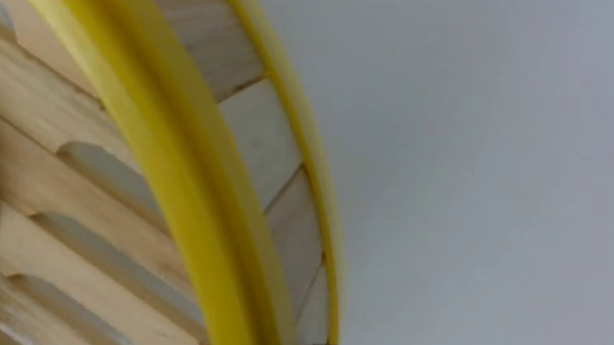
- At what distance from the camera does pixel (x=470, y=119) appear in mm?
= 267
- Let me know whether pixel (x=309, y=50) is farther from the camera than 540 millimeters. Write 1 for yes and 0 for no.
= 0
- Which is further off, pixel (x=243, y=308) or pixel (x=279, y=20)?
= pixel (x=279, y=20)
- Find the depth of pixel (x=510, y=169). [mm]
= 266
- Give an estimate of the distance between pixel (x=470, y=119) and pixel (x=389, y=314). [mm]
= 75
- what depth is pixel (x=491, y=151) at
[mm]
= 267
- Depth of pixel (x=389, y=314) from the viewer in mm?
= 273
